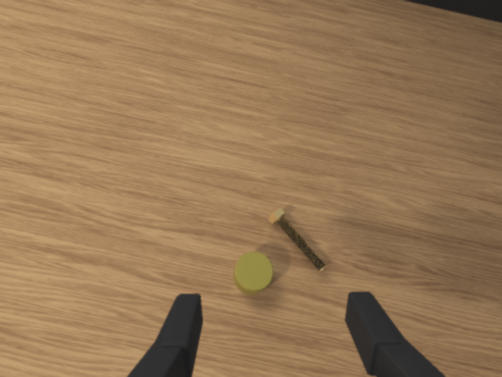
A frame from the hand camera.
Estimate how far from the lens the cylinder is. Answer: Relative to the camera, the cylinder sits at a depth of 24.7 cm.
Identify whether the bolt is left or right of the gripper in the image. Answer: With the gripper as reference, the bolt sits to the right.
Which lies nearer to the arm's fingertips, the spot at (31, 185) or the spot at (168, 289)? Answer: The jaws are nearer to one of the spot at (31, 185) and the spot at (168, 289), namely the spot at (168, 289).
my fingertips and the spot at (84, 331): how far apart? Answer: Distance from the claw tips to the spot at (84, 331) is estimated at 20.3 cm.
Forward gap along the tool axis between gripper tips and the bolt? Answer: Along where the gripper points, the separation between its tips and the bolt is 15.5 cm.
